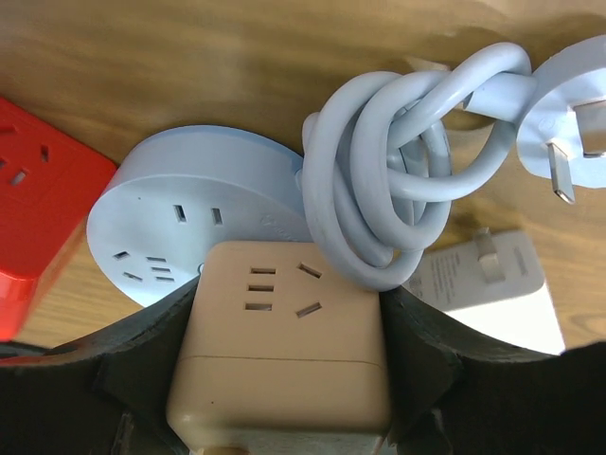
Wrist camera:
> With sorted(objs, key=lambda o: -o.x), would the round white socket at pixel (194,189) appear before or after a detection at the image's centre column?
after
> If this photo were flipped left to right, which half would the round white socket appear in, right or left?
right
